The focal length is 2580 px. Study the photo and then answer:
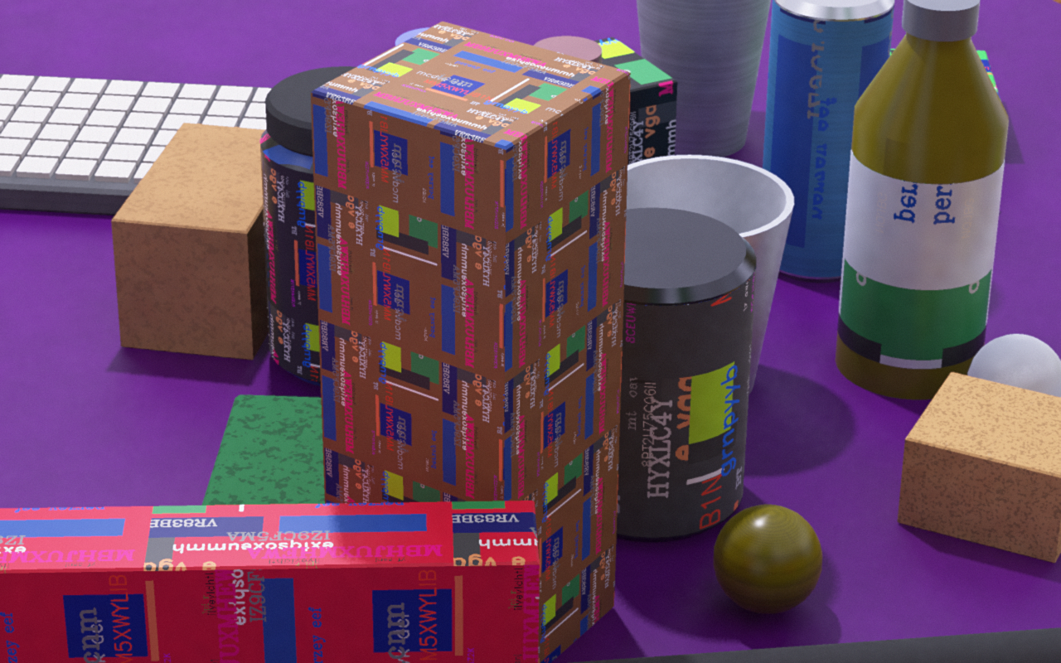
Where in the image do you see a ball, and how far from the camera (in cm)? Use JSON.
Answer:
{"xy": [767, 558], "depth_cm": 92.3}

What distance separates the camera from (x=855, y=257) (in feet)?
3.513

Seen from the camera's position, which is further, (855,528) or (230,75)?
(230,75)

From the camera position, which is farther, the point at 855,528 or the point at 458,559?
the point at 855,528

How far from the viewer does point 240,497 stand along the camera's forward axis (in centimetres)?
94.1

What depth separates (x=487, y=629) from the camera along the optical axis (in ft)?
2.682

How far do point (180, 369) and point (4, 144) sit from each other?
0.710 ft

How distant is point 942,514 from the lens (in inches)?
38.93

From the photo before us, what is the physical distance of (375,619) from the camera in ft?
2.670

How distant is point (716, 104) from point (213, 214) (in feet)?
0.968

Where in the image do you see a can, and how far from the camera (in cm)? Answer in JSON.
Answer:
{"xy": [819, 118], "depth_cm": 113.0}

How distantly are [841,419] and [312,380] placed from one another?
22.1cm

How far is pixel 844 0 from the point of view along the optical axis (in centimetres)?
111.6

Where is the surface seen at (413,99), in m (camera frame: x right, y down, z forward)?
(-0.037, -0.074, 0.824)

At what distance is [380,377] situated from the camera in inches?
34.03

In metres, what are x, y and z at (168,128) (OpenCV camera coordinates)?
(-0.178, -0.100, 1.274)

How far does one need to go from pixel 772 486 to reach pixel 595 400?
156 mm

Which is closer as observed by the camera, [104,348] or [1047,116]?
[104,348]

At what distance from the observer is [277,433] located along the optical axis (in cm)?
98.0
